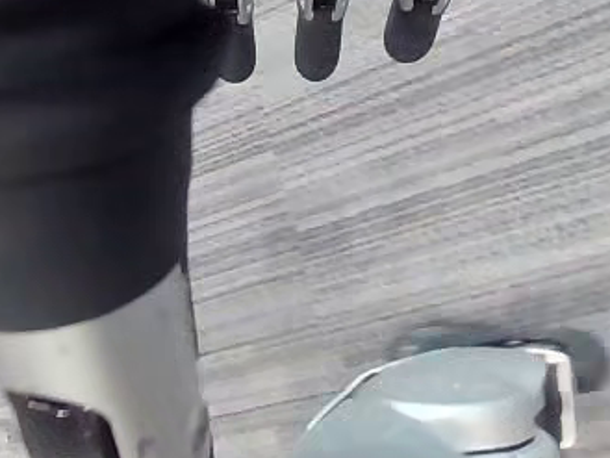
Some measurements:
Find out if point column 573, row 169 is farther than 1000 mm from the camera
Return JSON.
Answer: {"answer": false}
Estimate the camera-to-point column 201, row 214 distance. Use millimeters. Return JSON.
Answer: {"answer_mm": 634}
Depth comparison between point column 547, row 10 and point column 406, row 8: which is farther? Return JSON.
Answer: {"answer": "point column 547, row 10"}
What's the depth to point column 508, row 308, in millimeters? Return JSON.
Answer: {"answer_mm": 544}
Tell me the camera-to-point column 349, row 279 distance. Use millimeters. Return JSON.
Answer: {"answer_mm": 583}
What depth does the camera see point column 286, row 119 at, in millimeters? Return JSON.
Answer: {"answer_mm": 616}
